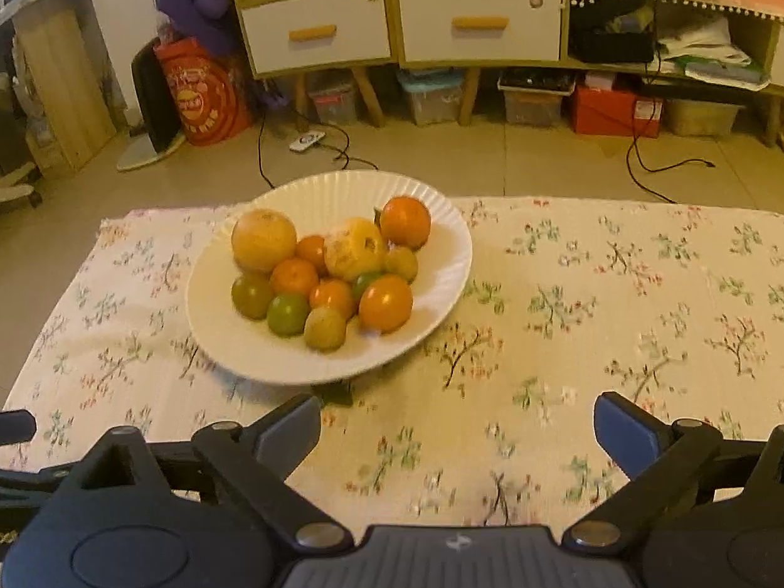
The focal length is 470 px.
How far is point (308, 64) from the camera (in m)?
1.02
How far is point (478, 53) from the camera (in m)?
0.99
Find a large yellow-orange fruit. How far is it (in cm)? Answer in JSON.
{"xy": [264, 236], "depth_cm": 31.9}
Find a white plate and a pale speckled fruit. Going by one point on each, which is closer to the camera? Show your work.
White plate: at (316, 202), depth ~ 38.0 cm
Pale speckled fruit: at (327, 327), depth ~ 27.8 cm
Depths: 27.8 < 38.0
Closer: pale speckled fruit
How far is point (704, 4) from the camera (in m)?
0.81
